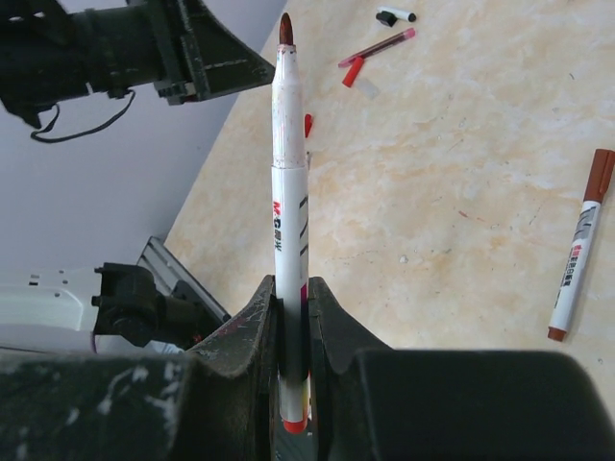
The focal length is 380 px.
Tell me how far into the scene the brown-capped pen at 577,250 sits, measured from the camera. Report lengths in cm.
25.4
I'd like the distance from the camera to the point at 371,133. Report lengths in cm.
44.6
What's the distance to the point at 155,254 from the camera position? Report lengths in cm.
74.7
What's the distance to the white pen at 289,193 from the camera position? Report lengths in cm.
10.3
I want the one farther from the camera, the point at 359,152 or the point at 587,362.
point at 359,152
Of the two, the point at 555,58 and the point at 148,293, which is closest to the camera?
point at 555,58
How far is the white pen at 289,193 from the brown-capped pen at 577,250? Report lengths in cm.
24.2
